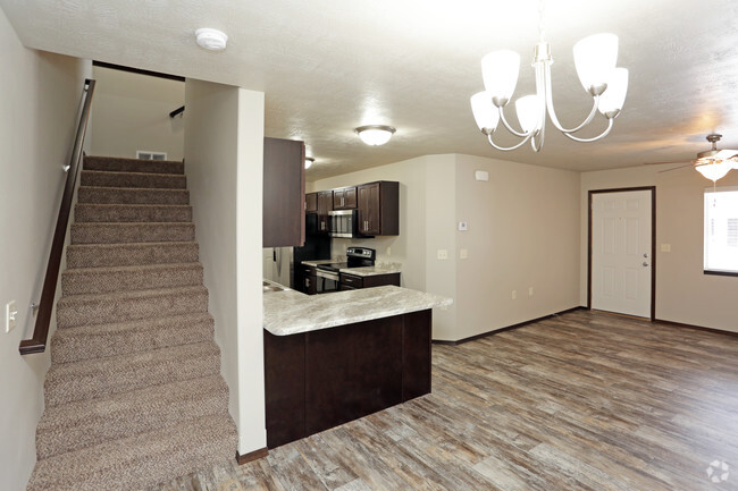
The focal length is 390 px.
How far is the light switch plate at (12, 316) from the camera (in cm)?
172.6
